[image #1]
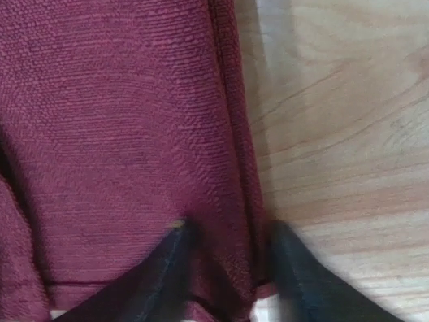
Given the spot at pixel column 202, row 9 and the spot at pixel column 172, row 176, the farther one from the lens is the spot at pixel column 172, row 176.
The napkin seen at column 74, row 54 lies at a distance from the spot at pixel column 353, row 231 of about 9 centimetres.
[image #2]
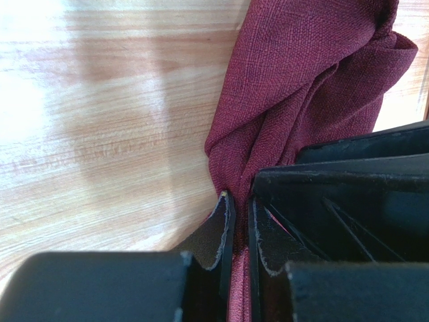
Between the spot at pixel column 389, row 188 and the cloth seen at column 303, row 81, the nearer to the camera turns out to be the spot at pixel column 389, row 188.
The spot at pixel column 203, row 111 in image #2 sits 13 centimetres from the camera.
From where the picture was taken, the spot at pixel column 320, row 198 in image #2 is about 9 centimetres away.
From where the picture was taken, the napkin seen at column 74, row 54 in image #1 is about 14 centimetres away.
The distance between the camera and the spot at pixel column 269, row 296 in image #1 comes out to 16 centimetres.
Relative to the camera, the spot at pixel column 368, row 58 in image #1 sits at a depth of 13 centimetres.
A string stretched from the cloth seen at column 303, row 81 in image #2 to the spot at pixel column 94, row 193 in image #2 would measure 10 centimetres.
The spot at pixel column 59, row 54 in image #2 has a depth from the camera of 10 centimetres.
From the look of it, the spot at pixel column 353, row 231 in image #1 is 15 centimetres from the camera.
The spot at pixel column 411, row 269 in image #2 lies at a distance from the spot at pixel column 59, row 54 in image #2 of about 12 centimetres.
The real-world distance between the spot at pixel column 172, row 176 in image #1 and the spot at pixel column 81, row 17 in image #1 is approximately 5 centimetres.
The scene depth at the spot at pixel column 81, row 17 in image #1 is 14 centimetres.
